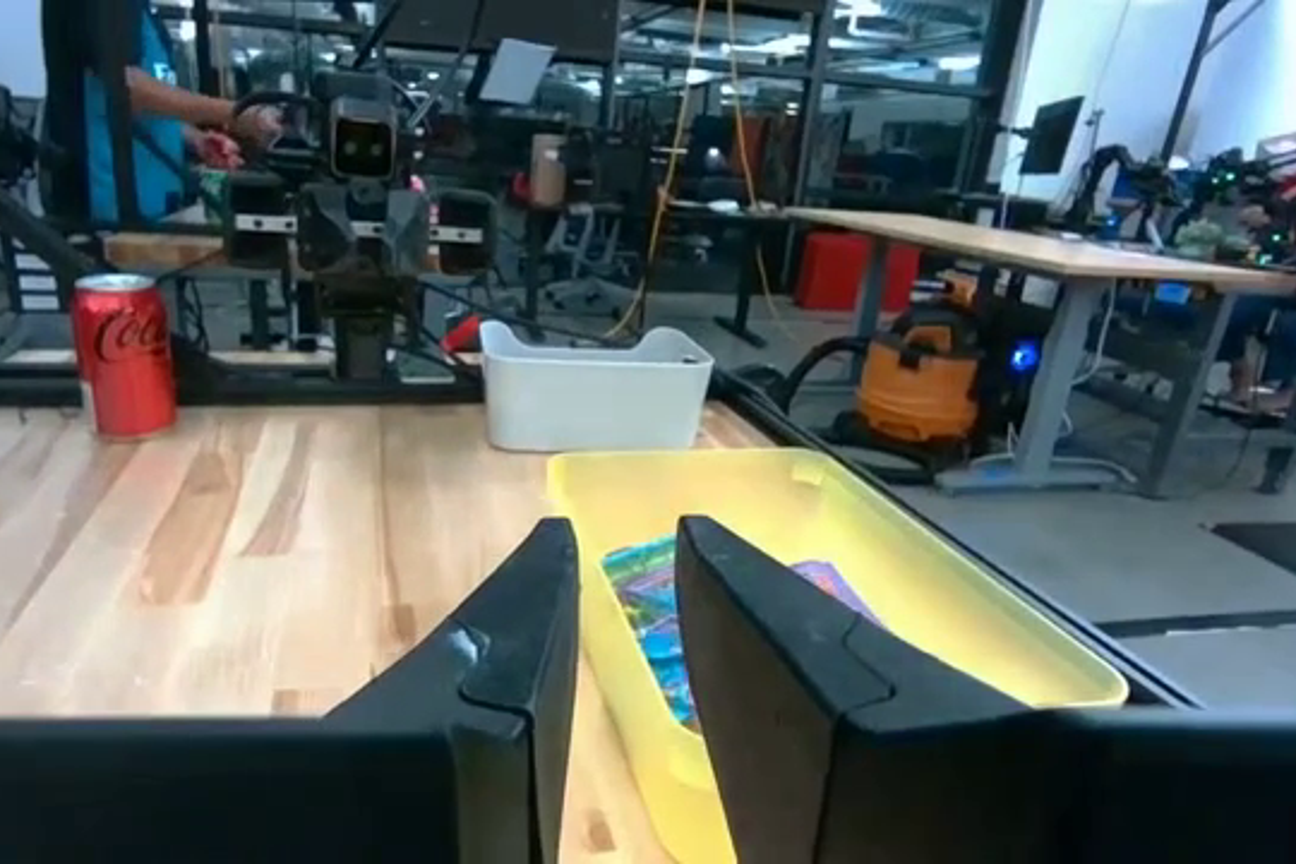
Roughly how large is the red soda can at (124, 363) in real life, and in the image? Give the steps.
Actual size ≈ 12.6 cm
Endpoints: (115, 273), (132, 438)
Size in pixels = √((132 - 115)² + (438 - 273)²) = 166 px
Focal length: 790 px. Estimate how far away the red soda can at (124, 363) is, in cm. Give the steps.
Depth = focal length · actual size / size in pixels = 790 · 12.6 / 166 = 60.0 cm
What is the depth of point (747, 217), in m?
4.527
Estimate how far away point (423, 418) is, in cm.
71.1
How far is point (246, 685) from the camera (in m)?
0.359
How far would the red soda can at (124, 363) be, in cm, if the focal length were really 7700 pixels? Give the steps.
Depth = focal length · actual size / size in pixels = 7700 · 12.6 / 166 = 584.5 cm
